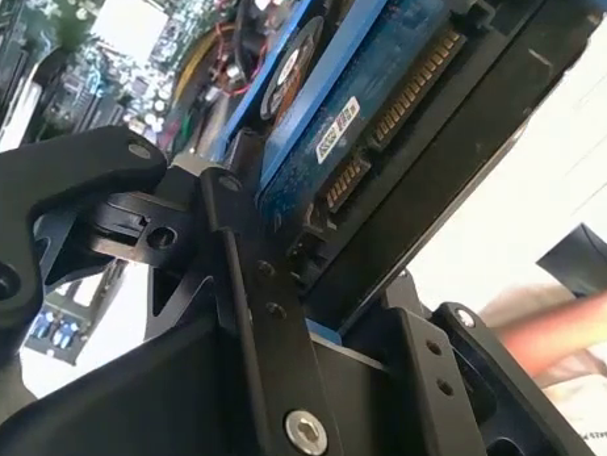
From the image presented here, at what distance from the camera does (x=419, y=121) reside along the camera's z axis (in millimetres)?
93

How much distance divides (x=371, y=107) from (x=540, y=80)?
0.030 metres

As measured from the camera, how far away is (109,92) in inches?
16.17

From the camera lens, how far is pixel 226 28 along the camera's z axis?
0.338 meters

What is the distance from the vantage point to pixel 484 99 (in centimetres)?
8.8

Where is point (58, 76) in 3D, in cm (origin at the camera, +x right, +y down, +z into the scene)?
(-19.7, -12.2, 40.1)

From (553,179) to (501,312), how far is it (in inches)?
15.80

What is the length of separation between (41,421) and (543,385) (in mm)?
877

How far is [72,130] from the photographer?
42.9cm

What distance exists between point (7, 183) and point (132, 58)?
1.163ft

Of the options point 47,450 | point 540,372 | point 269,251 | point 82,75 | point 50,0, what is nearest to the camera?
point 47,450

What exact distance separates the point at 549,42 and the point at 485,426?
71 millimetres

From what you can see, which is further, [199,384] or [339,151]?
[339,151]

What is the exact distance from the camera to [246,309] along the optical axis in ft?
0.257

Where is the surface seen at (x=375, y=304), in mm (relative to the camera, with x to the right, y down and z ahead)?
(15, 16, 109)

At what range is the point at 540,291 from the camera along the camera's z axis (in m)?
0.825

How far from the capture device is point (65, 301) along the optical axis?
1.343 ft

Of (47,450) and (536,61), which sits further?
(536,61)

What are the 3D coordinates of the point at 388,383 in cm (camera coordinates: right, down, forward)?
(1.5, 2.7, 9.2)

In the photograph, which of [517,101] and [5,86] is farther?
[5,86]

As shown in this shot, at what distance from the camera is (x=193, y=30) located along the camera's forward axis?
1.266ft

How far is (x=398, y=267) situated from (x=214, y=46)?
285mm

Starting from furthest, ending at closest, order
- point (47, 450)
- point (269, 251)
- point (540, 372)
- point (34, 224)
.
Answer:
point (540, 372), point (269, 251), point (34, 224), point (47, 450)
